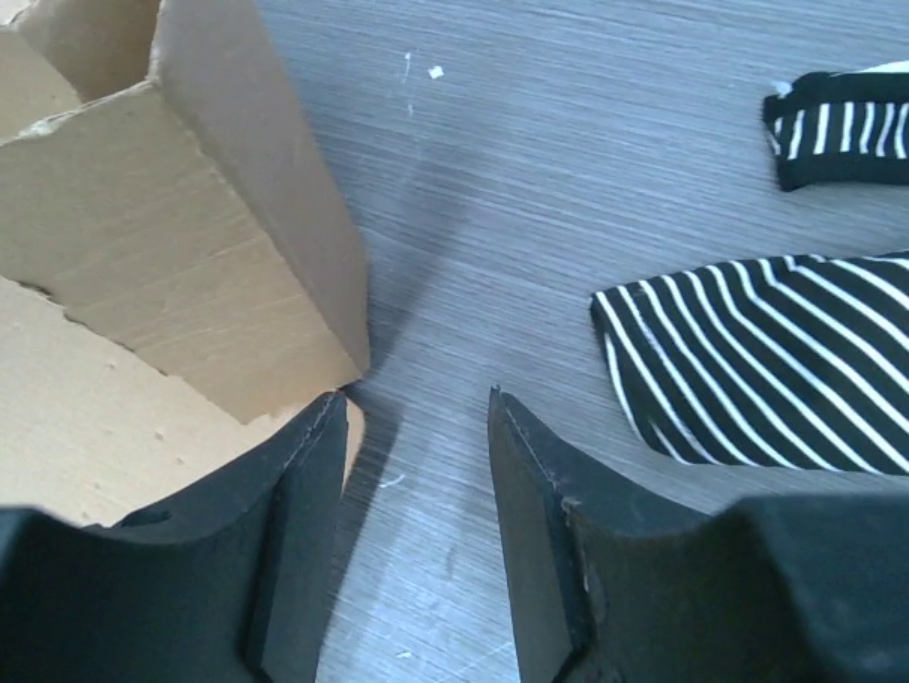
Q1. Along the approach axis only, how far from the fingertips to the paper box at x=144, y=180?
A1. 2.4 cm.

Q2. For this frame, decide whether the end effector is aligned with the paper box at x=144, y=180 to within 4.2 cm. (Y/N)
A2. N.

Q3. The gripper tips — how far from the black-and-white striped cloth at x=770, y=361?
A3. 15.5 cm.

